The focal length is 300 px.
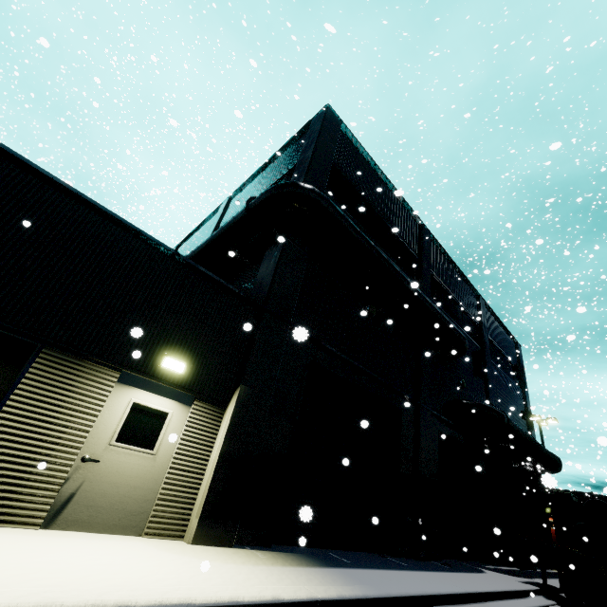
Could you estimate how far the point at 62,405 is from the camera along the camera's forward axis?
189 inches

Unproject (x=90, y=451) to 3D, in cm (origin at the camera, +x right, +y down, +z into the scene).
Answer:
(-347, 242, 494)

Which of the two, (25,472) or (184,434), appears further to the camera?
(184,434)

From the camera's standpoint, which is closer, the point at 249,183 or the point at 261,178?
the point at 261,178

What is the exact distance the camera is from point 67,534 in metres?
4.41

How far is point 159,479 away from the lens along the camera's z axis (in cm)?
552

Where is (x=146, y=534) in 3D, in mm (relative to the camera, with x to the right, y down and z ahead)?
(-2661, 3915, 5145)

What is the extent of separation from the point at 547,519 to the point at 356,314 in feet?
69.6

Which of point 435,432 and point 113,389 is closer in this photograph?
point 113,389

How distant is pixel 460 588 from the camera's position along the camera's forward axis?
6977mm

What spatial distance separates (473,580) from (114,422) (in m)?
10.4

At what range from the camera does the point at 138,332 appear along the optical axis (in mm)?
4594

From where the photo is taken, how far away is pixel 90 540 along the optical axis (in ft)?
14.5

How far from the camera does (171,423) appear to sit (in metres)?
5.87

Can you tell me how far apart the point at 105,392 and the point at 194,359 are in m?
1.67

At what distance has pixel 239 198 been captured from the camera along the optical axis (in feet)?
55.9

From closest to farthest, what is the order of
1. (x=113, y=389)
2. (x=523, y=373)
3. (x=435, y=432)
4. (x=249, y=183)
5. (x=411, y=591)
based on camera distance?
(x=113, y=389) < (x=411, y=591) < (x=435, y=432) < (x=249, y=183) < (x=523, y=373)

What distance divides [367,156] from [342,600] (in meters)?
15.1

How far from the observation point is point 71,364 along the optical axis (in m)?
5.00

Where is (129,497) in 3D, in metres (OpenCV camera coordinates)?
(-2.95, 3.29, 5.15)

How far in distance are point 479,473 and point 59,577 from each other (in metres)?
17.6

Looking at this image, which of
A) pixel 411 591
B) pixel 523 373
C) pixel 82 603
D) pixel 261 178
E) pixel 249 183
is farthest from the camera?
pixel 523 373

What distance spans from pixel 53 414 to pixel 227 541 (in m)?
3.87
